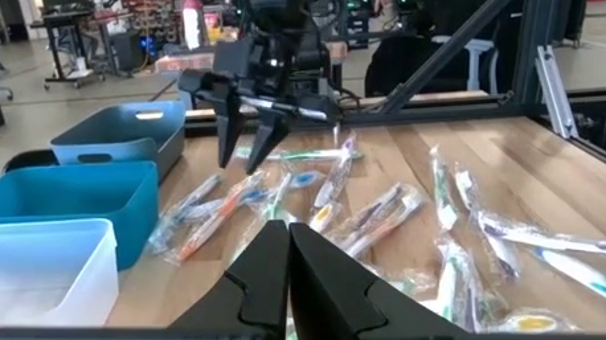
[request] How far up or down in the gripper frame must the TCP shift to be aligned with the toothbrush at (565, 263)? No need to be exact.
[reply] 13 centimeters down
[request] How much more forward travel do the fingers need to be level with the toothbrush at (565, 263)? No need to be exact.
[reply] 21 centimeters
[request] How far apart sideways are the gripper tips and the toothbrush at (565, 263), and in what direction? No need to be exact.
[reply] 25 centimeters right
